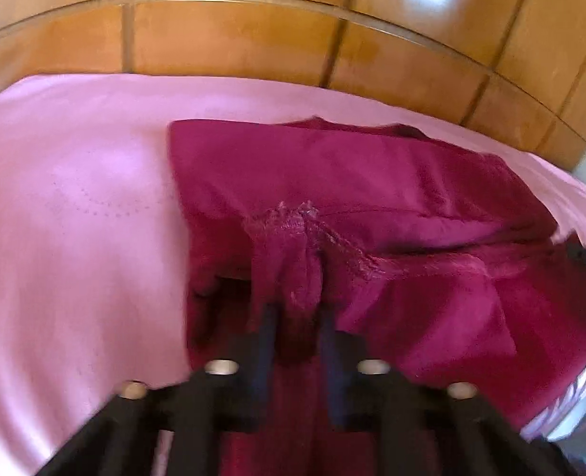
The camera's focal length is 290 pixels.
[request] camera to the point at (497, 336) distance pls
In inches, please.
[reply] Depth: 6.2 inches.
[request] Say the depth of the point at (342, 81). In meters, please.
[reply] 0.527 meters.
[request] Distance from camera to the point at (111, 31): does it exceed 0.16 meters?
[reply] yep
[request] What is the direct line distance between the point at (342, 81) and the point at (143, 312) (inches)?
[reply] They're about 21.6 inches apart.
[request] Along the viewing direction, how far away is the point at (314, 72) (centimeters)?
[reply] 50.5 centimeters, roughly.
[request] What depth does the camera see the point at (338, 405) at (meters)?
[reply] About 0.070 meters from the camera.
